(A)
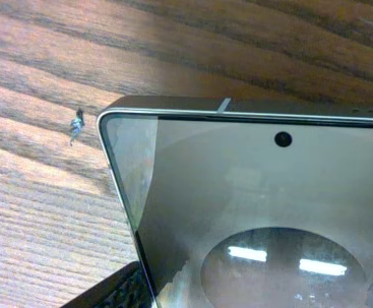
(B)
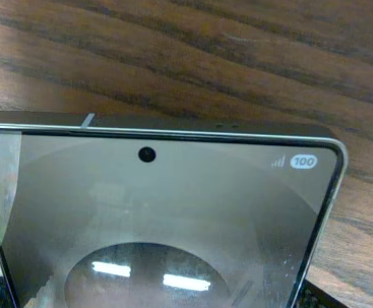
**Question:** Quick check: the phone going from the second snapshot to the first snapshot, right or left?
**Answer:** Right

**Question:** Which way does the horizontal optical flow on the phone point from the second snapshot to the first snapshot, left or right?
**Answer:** Right

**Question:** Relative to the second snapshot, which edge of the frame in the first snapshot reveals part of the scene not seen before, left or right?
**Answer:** Left

